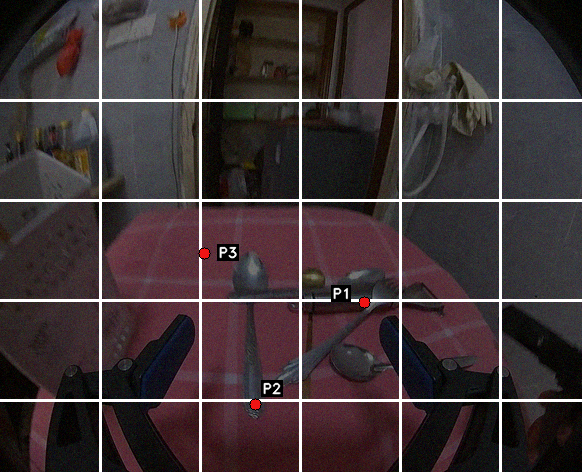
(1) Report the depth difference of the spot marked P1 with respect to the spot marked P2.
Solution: About 7.5 cm.
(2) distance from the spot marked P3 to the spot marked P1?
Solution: About 18.7 cm.
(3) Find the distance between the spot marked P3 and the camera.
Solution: About 25.6 cm.
